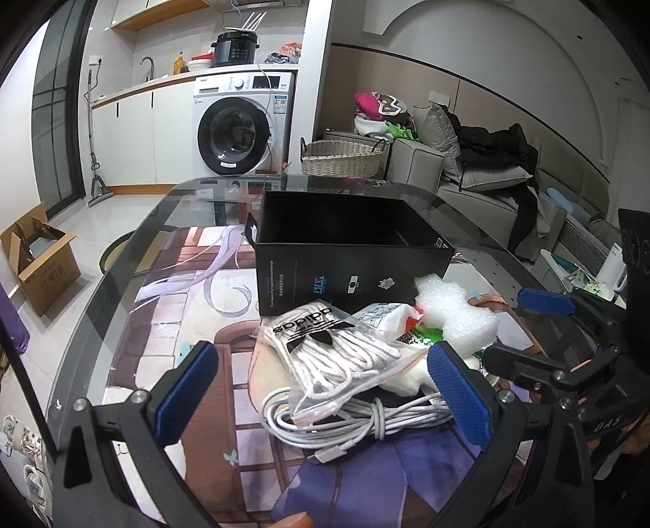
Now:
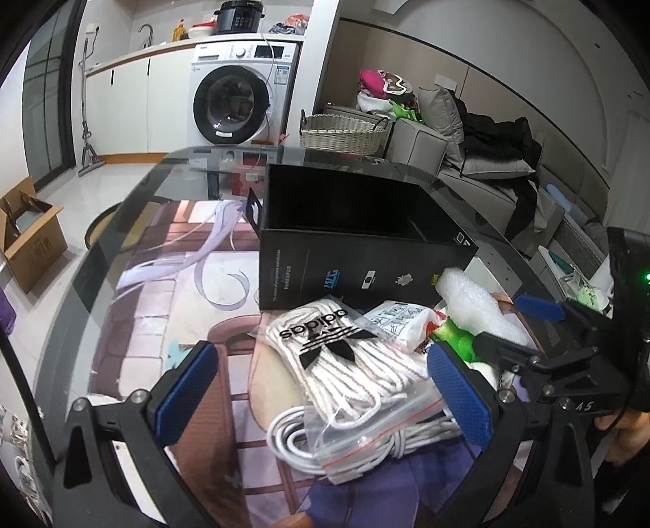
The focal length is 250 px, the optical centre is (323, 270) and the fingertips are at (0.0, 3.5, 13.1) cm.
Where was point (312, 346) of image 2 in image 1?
[298, 336]
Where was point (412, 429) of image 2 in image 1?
[392, 410]
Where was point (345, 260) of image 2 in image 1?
[331, 267]
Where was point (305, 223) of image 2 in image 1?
[296, 238]
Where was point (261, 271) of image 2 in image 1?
[258, 281]
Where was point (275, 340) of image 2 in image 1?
[270, 337]
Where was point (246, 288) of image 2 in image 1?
[249, 298]
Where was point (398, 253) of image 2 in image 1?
[377, 258]
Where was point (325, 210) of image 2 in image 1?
[315, 226]
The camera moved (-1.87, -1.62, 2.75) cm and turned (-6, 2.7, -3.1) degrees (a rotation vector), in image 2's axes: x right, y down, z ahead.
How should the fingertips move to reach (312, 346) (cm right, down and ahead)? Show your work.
Match in image 1: (298, 336)
Lens distortion: small
With the camera's turn undone = (298, 336) rotated by (6, -2.7, 3.1) degrees = (284, 307)
Parallax in y = 307 - 346 = -39 px
Pixels from centre = 307 - 270 = 37 px
Depth = (focal length × move down - pixels from centre × move ahead) / parallax = (250 × (-1.62) - 37 × 2.75) / (-39) = (-405 - 101.75) / (-39) = -506.75 / (-39) = 13.0 cm
Right of the camera ≈ -0.6 cm
Down from the camera ≈ 4.1 cm
Offset = (right, down, depth) - fingertips = (-0.6, 4.1, 13.0) - (0.0, 3.5, 13.1) = (-0.6, 0.6, -0.1) cm
Would closing now pinch that exact spot? yes
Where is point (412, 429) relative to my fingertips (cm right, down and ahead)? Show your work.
Match in image 1: (392, 410)
Lens distortion: too large to triangulate
Estimated depth ≈ 11.1 cm
Right of the camera ≈ 4.9 cm
Down from the camera ≈ 8.8 cm
Offset = (right, down, depth) - fingertips = (4.9, 8.8, 11.1) - (0.0, 3.5, 13.1) = (4.9, 5.3, -2.0) cm
Would closing now pinch that exact spot? no
